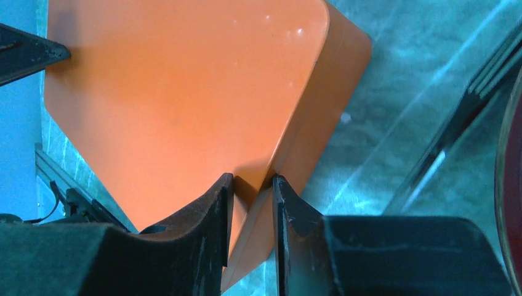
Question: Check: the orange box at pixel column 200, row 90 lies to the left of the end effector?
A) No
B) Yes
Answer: B) Yes

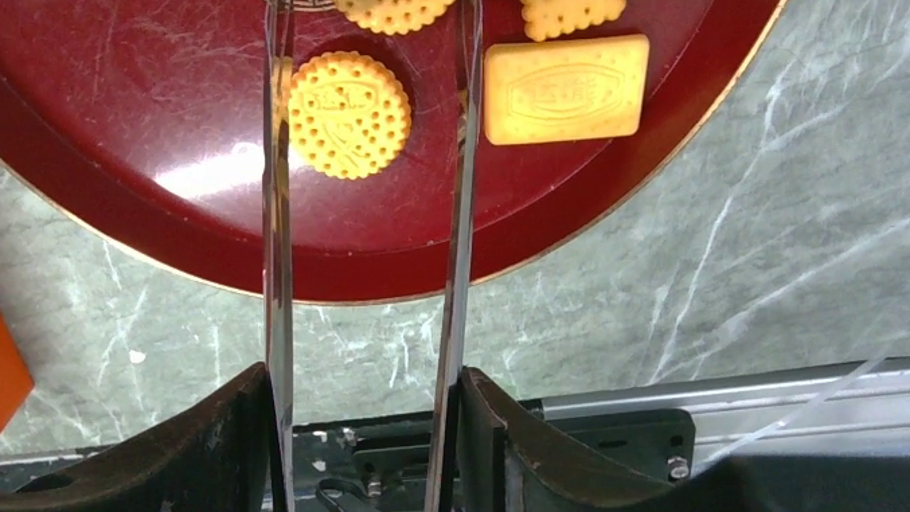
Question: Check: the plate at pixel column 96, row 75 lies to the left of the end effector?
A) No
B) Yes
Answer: B) Yes

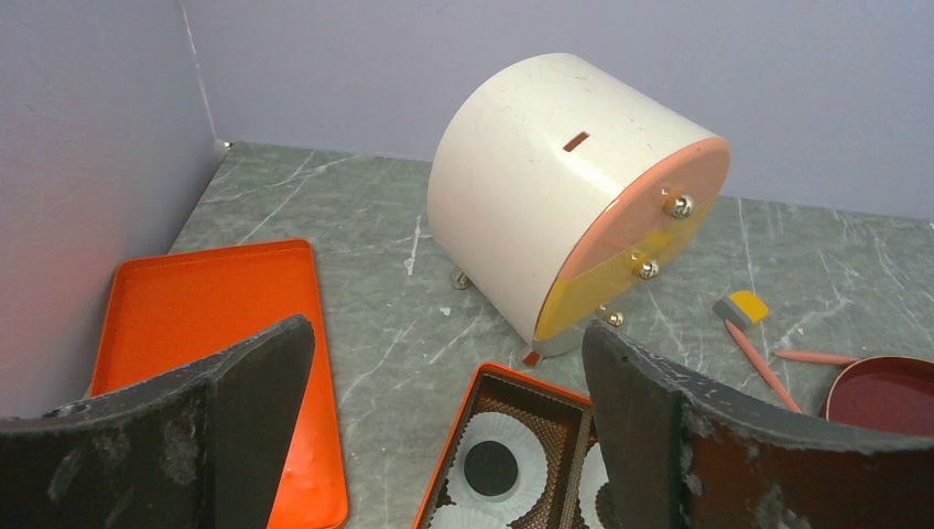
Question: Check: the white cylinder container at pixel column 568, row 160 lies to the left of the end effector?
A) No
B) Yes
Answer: A) No

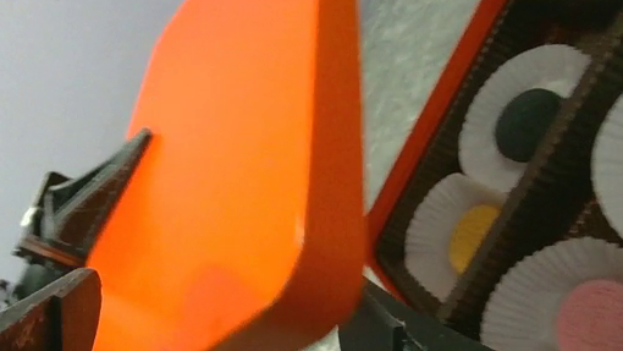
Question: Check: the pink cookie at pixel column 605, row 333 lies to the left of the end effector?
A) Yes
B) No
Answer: B) No

